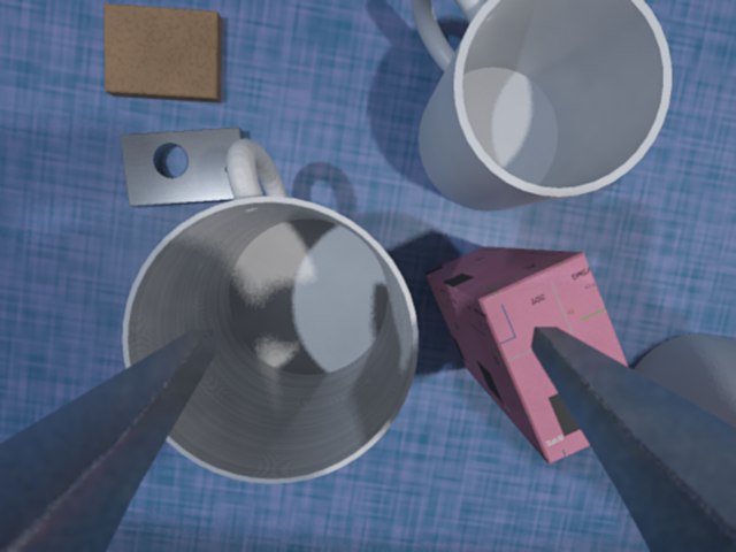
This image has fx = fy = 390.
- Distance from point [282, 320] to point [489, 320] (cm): 13.3
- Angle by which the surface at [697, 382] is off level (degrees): 90
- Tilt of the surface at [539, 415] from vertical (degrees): 90
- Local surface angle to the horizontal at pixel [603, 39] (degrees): 90
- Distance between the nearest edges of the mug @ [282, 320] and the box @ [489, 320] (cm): 2.2
